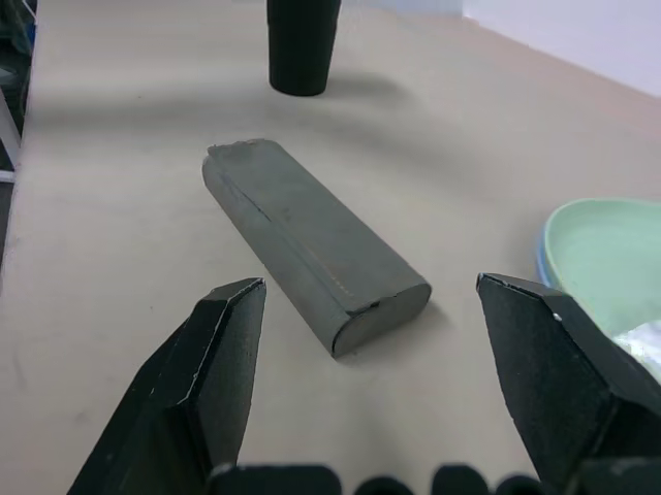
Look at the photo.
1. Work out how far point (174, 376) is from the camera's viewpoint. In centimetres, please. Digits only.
6.3
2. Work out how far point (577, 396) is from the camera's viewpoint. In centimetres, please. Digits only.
6.5
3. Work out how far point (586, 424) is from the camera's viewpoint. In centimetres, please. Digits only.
6.3
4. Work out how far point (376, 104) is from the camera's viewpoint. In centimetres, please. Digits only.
39.0
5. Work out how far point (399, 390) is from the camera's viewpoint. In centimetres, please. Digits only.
16.8
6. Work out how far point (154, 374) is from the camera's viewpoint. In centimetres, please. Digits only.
6.4
